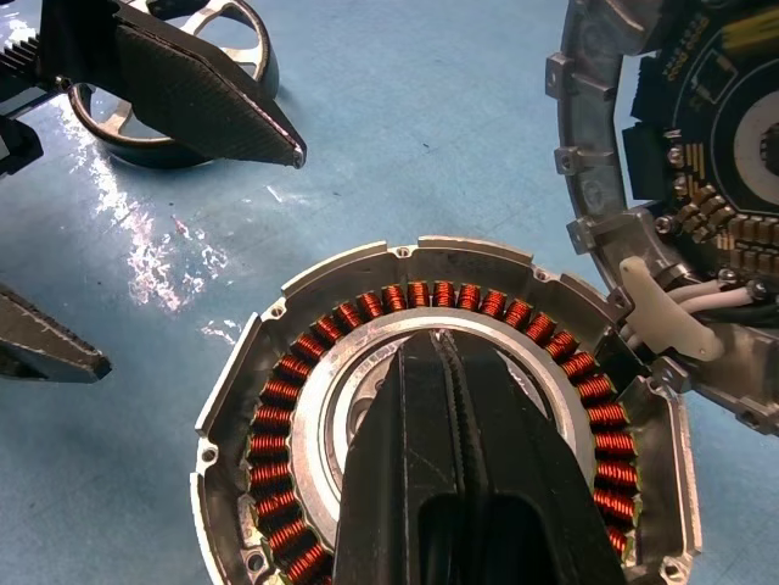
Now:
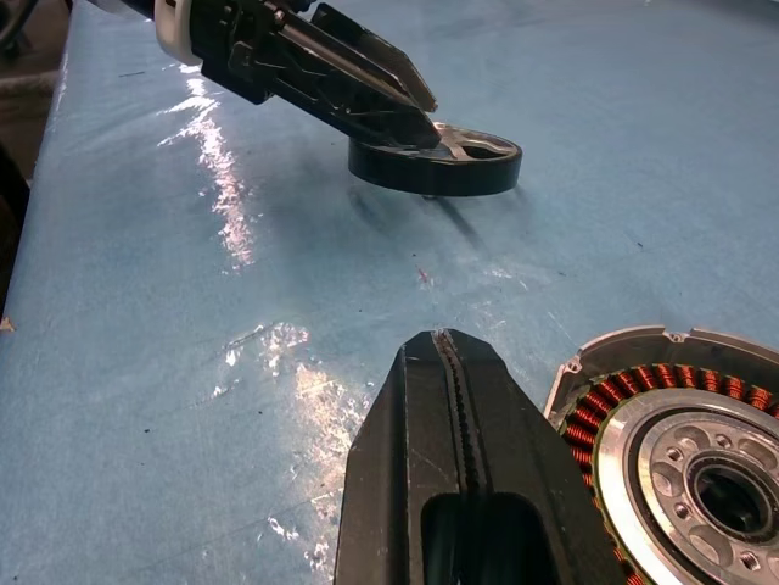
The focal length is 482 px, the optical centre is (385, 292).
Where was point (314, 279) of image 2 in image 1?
[47, 256]
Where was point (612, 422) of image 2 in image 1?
[320, 366]
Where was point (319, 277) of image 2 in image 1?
[54, 252]
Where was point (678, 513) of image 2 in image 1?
hidden
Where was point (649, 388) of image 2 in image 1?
[373, 316]
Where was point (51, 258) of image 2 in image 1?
out of view
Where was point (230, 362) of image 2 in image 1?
out of view
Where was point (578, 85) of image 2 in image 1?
out of view
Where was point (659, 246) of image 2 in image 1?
[447, 144]
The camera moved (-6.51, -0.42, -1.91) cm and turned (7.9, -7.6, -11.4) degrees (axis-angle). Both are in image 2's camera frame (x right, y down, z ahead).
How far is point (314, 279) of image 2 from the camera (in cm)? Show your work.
In image 1: (47, 256)
Lens distortion: small
With the camera's turn undone = (47, 256) rotated by (-7.9, 7.6, 11.4) degrees = (143, 268)
Parallax in x = 143 − 314 = -171 px
Pixels from centre = 143 − 385 = -242 px
Depth = (focal length × move right − pixels from centre × move ahead) / parallax = (482 × (-6.51) − (-242) × (-1.91)) / (-171) = (-3137.82 − 462.22) / (-171) = -3600.04 / (-171) = 21.1 cm
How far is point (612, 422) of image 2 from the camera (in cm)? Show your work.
In image 1: (320, 366)
Lens distortion: small
With the camera's turn undone = (320, 366) rotated by (-7.9, 7.6, 11.4) degrees = (363, 426)
Parallax in x = 363 − 612 = -249 px
Pixels from centre = 363 − 385 = -22 px
Depth = (focal length × move right − pixels from centre × move ahead) / parallax = (482 × (-6.51) − (-22) × (-1.91)) / (-249) = (-3137.82 − 42.02) / (-249) = -3179.84 / (-249) = 12.8 cm
